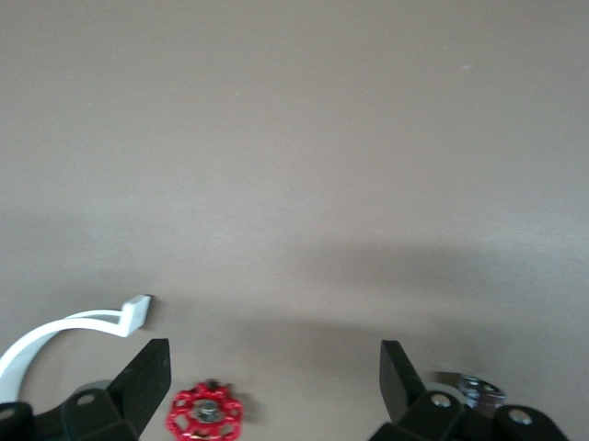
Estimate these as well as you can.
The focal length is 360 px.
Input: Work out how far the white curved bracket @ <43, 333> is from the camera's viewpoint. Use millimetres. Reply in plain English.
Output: The z-distance from the camera to the white curved bracket @ <43, 333> is 259 millimetres.
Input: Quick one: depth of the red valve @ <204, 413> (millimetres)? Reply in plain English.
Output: The estimated depth of the red valve @ <204, 413> from the camera is 240 millimetres.
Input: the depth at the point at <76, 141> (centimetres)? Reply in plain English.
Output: The point at <76, 141> is at a depth of 28.9 centimetres.
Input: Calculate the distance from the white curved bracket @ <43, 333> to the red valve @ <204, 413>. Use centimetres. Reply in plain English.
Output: The white curved bracket @ <43, 333> and the red valve @ <204, 413> are 13.4 centimetres apart.
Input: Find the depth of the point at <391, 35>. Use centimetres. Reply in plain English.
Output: The point at <391, 35> sits 27.5 centimetres from the camera.
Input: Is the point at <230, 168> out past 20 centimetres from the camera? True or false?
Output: True.
